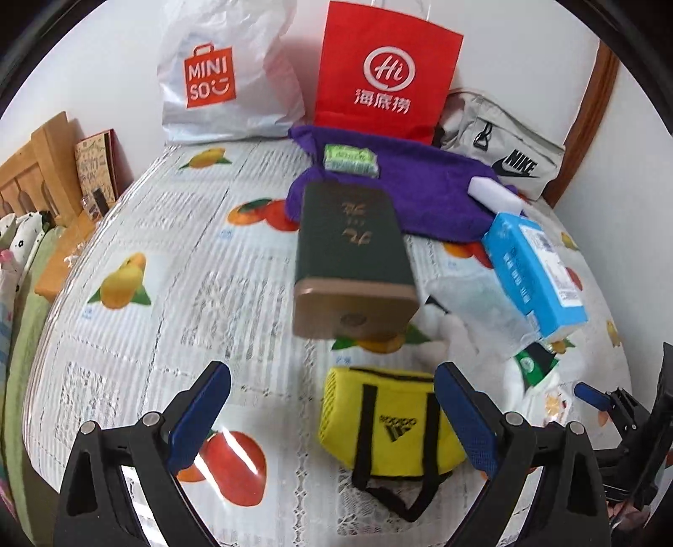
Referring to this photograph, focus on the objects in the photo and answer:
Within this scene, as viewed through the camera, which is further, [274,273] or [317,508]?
[274,273]

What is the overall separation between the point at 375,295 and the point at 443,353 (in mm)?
80

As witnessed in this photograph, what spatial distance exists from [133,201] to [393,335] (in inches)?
13.98

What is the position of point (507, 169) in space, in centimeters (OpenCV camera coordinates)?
(36.6, -25.6, 40.2)

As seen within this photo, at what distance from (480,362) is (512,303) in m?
0.104

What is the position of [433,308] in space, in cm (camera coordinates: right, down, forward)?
(9.4, 1.5, 22.9)

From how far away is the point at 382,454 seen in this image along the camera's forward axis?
133mm

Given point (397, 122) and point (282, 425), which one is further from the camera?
point (397, 122)

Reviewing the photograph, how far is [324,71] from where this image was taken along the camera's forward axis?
31.3 centimetres

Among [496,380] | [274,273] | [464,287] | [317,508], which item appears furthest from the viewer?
[464,287]

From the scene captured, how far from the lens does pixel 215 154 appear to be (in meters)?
0.332

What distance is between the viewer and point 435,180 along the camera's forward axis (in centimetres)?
36.8

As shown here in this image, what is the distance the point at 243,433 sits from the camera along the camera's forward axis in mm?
144

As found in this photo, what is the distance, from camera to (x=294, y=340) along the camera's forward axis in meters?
0.190

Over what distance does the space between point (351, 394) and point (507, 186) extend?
42.3 centimetres

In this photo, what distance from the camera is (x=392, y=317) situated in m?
0.171

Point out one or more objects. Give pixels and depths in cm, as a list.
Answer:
- dark green box (349, 248): 16.7 cm
- green packet (351, 159): 31.2 cm
- tabletop (125, 337): 16.2 cm
- purple towel (421, 198): 32.4 cm
- small yellow bag (391, 425): 14.8 cm
- white sponge block (496, 196): 30.7 cm

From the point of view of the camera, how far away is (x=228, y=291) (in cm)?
20.5
